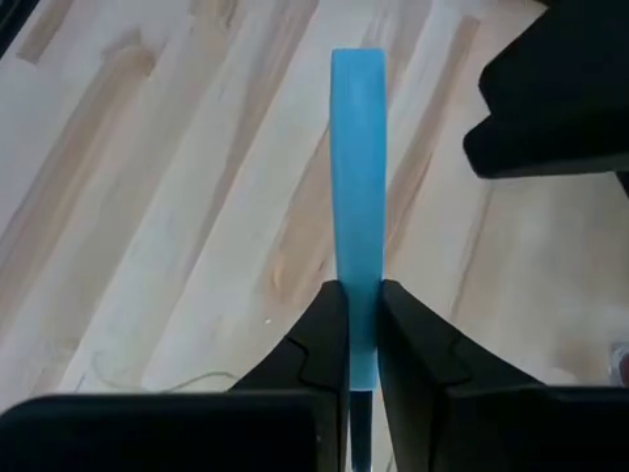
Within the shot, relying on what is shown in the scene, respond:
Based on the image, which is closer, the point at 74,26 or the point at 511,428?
the point at 511,428

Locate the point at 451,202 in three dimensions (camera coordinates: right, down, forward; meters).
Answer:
(0.107, -0.026, 0.330)

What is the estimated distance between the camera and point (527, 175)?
102 mm

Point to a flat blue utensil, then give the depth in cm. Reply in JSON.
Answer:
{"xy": [357, 184], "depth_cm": 10.7}

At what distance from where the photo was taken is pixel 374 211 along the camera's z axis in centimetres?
10.8

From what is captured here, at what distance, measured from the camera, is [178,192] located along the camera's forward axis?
307 mm

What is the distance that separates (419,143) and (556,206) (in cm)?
12.3

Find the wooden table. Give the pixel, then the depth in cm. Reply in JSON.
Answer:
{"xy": [147, 224], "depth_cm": 30.0}

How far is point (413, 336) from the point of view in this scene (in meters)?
0.075

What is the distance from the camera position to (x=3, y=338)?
10.92 inches

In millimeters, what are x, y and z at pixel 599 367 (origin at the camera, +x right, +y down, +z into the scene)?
(218, 101, 319)

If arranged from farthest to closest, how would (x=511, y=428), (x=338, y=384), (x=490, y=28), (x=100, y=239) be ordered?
(x=490, y=28), (x=100, y=239), (x=338, y=384), (x=511, y=428)

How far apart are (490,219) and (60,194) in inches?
12.38

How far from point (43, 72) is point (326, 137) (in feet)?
0.689

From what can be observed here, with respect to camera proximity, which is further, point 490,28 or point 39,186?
point 490,28

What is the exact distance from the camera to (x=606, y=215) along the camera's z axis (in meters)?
0.343

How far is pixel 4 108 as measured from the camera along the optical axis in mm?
304

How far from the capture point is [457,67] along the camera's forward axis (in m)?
0.352

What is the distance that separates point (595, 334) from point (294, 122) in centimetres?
28.5
